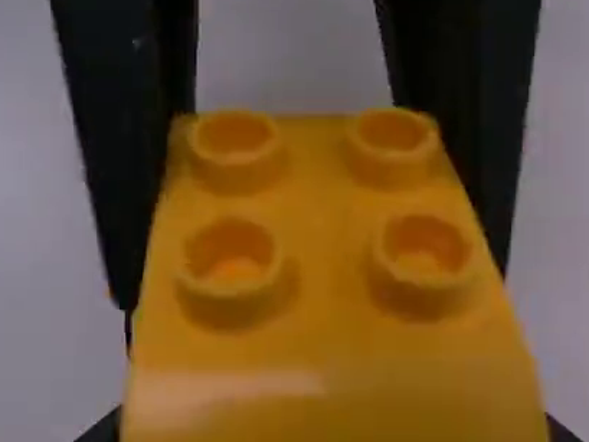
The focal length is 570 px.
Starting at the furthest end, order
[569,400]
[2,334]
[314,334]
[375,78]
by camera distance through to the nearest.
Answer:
[375,78]
[2,334]
[569,400]
[314,334]

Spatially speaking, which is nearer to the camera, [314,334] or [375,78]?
[314,334]

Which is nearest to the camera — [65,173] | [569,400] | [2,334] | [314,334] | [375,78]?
[314,334]

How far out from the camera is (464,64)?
61 mm

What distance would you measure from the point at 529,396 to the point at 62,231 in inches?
5.12

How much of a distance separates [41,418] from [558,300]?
110 millimetres

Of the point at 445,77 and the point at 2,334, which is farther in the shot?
the point at 2,334

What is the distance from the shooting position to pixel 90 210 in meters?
0.153

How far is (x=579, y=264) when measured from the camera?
0.416 feet

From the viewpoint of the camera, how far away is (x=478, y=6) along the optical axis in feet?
0.188

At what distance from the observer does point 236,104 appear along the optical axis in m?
0.181

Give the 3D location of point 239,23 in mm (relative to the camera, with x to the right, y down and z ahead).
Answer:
(-21, -76, 218)

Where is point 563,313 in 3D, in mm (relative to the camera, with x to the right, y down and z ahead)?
(58, 20, 119)

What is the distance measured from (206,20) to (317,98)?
0.070 meters

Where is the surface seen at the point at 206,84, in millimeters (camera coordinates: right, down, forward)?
(-29, -46, 191)

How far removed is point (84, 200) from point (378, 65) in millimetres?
104

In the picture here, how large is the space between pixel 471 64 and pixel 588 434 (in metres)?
0.078

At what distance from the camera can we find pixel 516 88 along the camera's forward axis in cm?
6.0

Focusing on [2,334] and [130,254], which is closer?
[130,254]

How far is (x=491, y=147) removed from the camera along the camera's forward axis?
0.061m

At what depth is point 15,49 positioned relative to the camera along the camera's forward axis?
217 millimetres

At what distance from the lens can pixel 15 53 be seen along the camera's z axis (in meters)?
0.214

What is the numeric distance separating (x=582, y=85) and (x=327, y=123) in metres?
0.140
